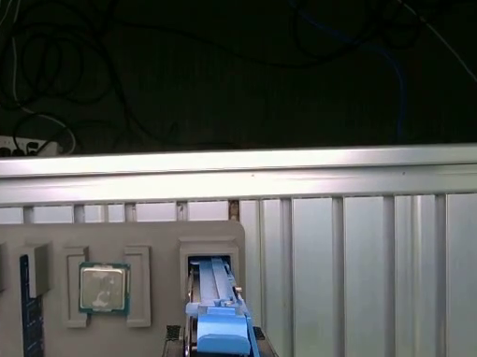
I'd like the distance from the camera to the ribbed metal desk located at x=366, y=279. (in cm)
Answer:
Relative to the camera, the ribbed metal desk located at x=366, y=279 sits at a depth of 28.5cm.
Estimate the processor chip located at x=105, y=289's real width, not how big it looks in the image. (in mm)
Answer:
The breadth of the processor chip located at x=105, y=289 is about 37mm.
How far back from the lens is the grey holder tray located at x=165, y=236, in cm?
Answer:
From where the picture was taken, the grey holder tray located at x=165, y=236 is about 27.7cm away.
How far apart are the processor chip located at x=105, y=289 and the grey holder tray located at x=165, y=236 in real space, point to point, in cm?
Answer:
Going straight from the processor chip located at x=105, y=289 to the grey holder tray located at x=165, y=236 covers 5.7cm.
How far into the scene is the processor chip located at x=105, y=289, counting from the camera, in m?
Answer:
The distance between the lens and the processor chip located at x=105, y=289 is 0.267m.
